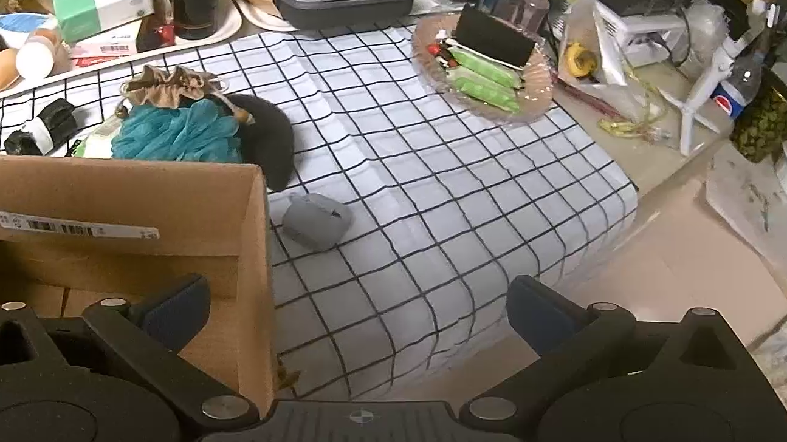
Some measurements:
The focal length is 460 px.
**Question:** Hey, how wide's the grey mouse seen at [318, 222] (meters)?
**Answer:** 0.058 m

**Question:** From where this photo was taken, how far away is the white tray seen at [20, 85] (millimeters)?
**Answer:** 463 mm

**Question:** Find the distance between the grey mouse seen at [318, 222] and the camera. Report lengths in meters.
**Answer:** 0.417 m

